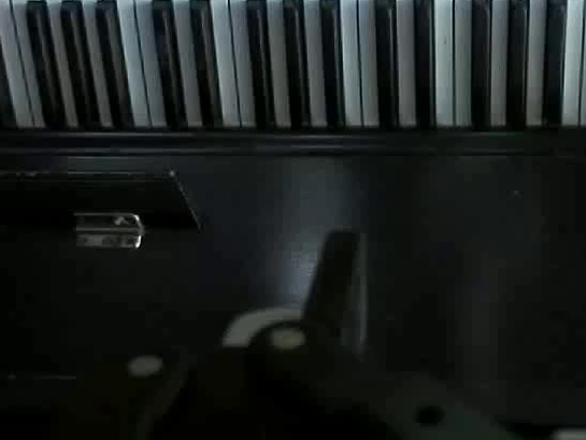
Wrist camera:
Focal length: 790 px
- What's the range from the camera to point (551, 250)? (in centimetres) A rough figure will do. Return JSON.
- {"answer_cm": 47}
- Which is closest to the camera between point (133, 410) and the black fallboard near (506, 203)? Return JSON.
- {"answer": "point (133, 410)"}
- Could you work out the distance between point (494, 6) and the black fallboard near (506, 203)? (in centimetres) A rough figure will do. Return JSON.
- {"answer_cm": 15}
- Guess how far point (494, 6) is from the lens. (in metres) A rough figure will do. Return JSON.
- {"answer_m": 0.55}
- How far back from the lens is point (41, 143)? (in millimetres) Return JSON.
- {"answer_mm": 643}
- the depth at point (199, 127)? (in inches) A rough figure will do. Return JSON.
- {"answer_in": 25}
